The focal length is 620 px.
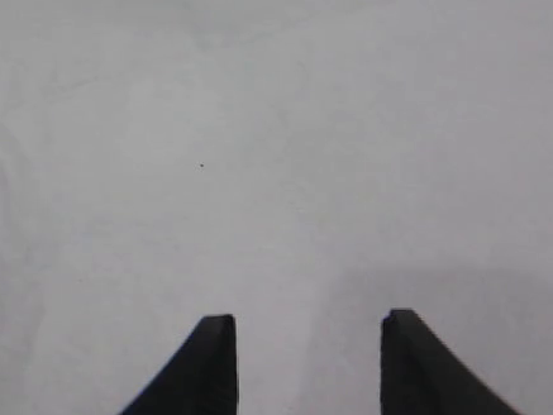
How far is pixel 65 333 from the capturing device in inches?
8.82

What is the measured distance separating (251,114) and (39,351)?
130 mm

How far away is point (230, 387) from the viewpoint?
0.099 meters

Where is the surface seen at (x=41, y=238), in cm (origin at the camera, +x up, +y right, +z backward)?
(-1.2, -9.1, -24.9)

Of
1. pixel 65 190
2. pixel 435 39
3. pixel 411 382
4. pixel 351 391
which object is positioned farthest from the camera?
pixel 435 39

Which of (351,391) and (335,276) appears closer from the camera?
(351,391)

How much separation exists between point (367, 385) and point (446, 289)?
0.046 metres

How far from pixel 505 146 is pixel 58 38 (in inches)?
8.99

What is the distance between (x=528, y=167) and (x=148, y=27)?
0.662 feet

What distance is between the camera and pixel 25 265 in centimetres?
24.2

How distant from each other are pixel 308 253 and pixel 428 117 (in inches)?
3.54

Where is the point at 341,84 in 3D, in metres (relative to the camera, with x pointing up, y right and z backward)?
(0.059, 0.031, -0.292)

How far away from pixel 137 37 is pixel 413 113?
148 mm

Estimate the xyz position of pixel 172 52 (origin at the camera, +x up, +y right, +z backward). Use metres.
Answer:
(0.078, -0.052, -0.313)

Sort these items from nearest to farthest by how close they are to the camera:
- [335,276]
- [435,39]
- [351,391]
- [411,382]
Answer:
[411,382], [351,391], [335,276], [435,39]

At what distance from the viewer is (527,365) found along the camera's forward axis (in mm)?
207

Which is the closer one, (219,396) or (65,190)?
(219,396)

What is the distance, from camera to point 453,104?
11.02 inches

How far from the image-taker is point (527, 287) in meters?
0.223

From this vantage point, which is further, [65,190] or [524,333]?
[65,190]

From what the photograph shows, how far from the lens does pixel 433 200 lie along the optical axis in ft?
0.815

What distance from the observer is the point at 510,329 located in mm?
214

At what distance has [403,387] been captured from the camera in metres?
0.091
